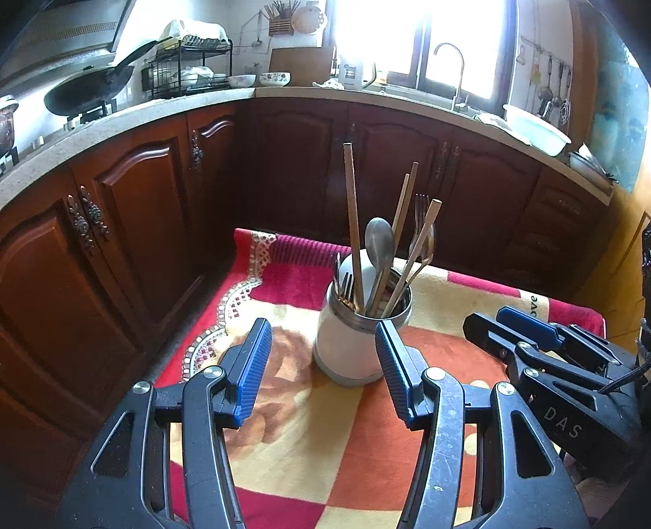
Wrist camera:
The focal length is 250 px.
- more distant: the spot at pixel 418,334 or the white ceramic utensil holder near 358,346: The spot at pixel 418,334
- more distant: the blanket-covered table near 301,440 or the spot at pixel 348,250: The spot at pixel 348,250
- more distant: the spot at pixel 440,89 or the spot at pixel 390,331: The spot at pixel 440,89
